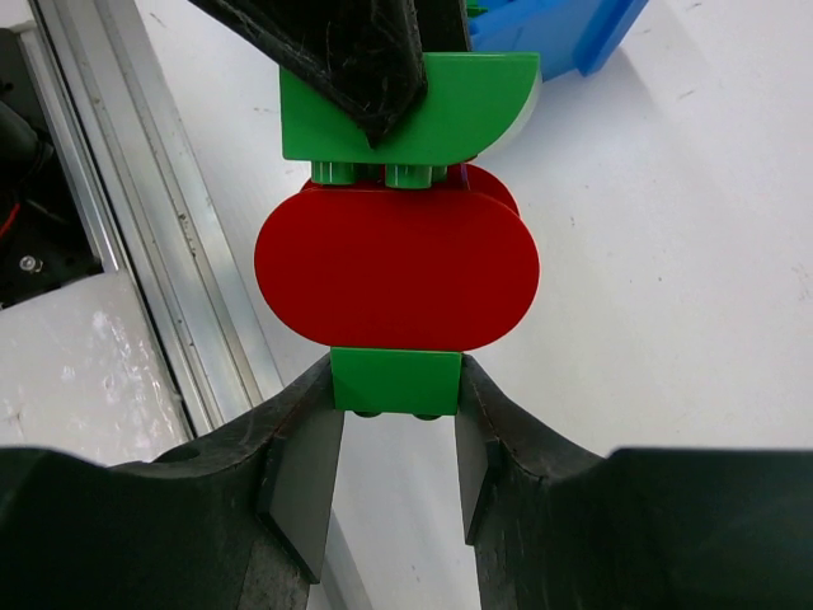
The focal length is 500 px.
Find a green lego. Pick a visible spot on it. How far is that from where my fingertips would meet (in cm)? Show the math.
Where the fingertips would meet: at (397, 365), depth ≈ 14.9 cm
Green lego: at (374, 380), depth ≈ 12.5 cm
Forward = object depth - fingertip depth = 12.5 - 14.9 = -2.4 cm
Right of the fingertips ≈ -0.5 cm
Down from the fingertips ≈ 0.1 cm
Distance = √(forward² + right² + down²) = √((-2.4)² + (-0.5)² + 0.1²) = 2.5 cm
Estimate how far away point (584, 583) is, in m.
0.041
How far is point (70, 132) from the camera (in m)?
0.358
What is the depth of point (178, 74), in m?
0.374
